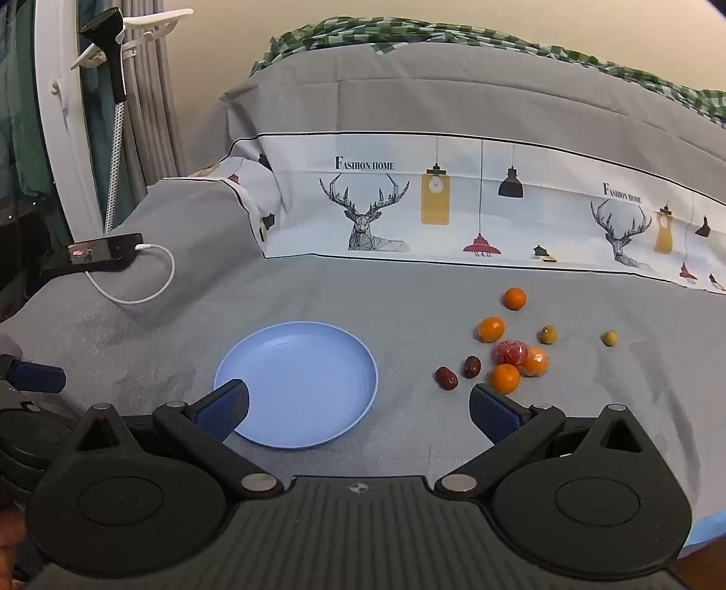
Prompt: Distance from camera: which is greater, the blue plate at x=297, y=386 or the spot at x=384, y=326?
Response: spot at x=384, y=326

Prompt: Of the two, the spot at x=399, y=254 and the spot at x=163, y=395, which one is farther back?
Response: spot at x=399, y=254

Prompt: What distance is the spot at x=291, y=339 from the camera at, in cm?
Response: 46.2

